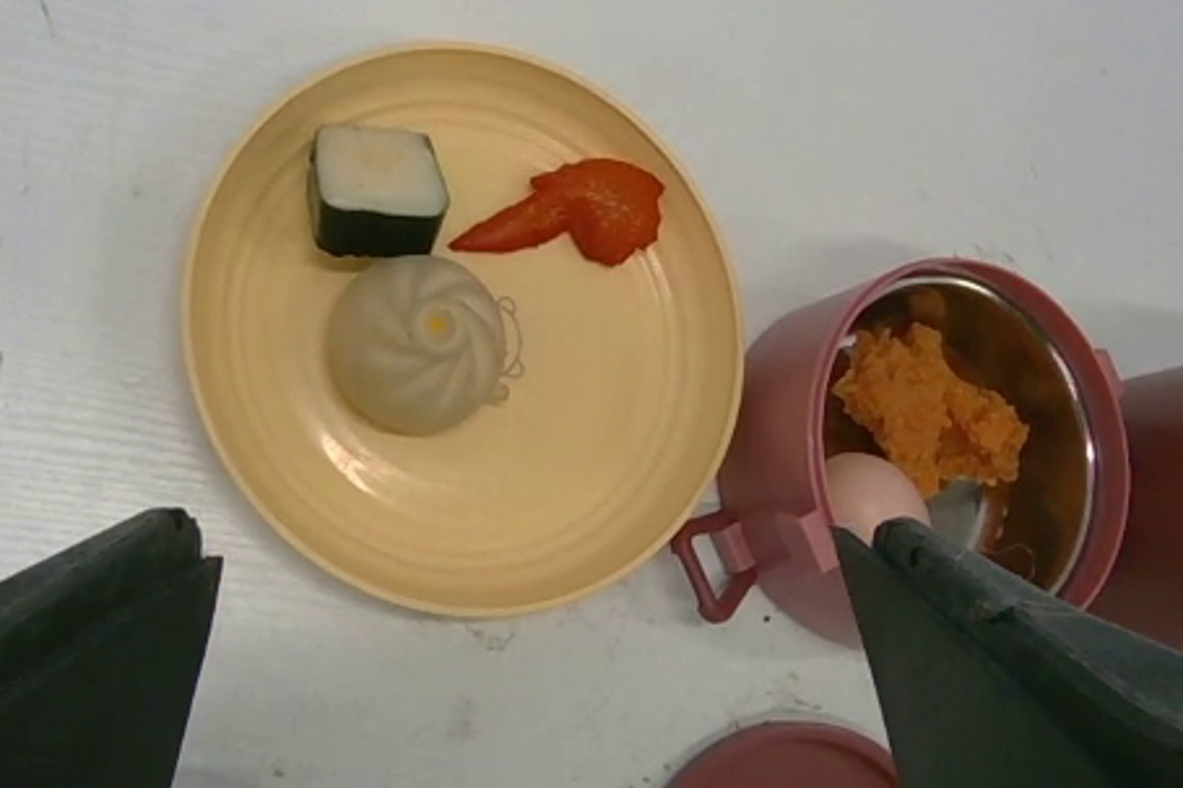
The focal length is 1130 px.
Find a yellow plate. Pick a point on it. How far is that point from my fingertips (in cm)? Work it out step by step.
Where the fingertips would meet: at (532, 537), depth ~ 14.9 cm
Yellow plate: at (490, 518), depth ~ 39.7 cm
Forward = object depth - fingertip depth = 39.7 - 14.9 = 24.8 cm
Right of the fingertips ~ -2.3 cm
Down from the fingertips ~ 2.2 cm
Straight-line distance = sqrt(forward**2 + right**2 + down**2) = sqrt(24.8**2 + (-2.3)**2 + 2.2**2) = 25.0 cm
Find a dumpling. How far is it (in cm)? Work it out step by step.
Position in the image: (412, 341)
Opposite edges: (328, 345), (505, 345)
Apparent size = 505 - 328 = 177 px
Real size ~ 5.8 cm
Depth = focal length * real size / apparent size = 1130 * 5.8 / 177 = 37.0 cm
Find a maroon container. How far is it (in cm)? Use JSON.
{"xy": [1163, 591], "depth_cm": 41.9}
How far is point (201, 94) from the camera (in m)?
0.39
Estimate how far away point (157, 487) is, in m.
0.36
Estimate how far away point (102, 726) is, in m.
0.12
